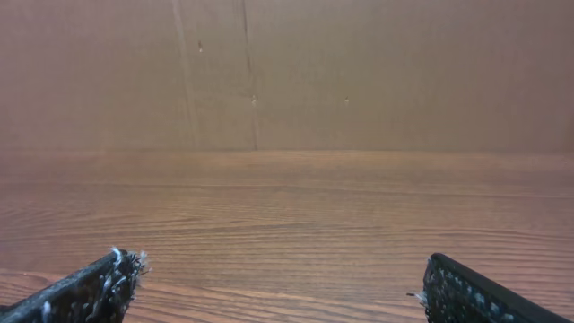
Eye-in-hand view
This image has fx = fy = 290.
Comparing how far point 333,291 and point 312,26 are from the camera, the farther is point 312,26.
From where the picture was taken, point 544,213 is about 0.39 meters away.
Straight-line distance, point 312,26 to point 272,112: 0.19 meters.
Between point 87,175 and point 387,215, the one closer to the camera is point 387,215.
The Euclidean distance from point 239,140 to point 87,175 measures 0.32 meters.
